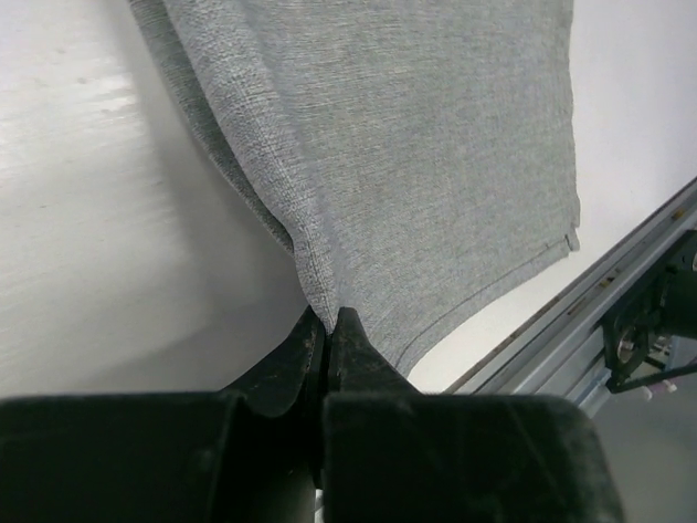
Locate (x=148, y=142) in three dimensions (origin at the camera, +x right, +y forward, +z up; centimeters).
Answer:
(-6.1, 13.2, 3.7)

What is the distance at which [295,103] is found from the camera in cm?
15.5

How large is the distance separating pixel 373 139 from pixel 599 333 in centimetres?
28.3

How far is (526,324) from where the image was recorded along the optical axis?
27.9 centimetres

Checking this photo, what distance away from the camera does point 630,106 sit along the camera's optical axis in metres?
0.332

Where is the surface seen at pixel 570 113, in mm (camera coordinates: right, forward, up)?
(142, 275, 95)

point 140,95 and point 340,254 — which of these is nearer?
point 140,95

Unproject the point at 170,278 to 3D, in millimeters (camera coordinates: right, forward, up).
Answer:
(-59, 142, -6)

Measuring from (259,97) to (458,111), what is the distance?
0.114 metres

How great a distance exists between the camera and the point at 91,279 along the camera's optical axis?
129 millimetres

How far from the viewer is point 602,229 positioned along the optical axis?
0.329m

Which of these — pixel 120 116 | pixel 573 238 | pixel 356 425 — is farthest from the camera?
pixel 573 238

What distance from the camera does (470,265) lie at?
9.09 inches

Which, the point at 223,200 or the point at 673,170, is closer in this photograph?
the point at 223,200

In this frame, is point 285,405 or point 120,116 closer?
point 285,405

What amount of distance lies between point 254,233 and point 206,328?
37 millimetres

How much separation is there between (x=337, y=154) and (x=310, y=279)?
5.9cm

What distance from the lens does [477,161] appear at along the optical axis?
22.5cm

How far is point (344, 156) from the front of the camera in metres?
0.173

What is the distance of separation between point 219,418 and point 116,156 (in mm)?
116

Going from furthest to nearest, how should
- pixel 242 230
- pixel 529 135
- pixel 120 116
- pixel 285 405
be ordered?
pixel 529 135 > pixel 242 230 > pixel 120 116 > pixel 285 405

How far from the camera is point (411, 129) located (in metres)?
0.193

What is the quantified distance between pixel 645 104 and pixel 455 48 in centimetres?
23.9
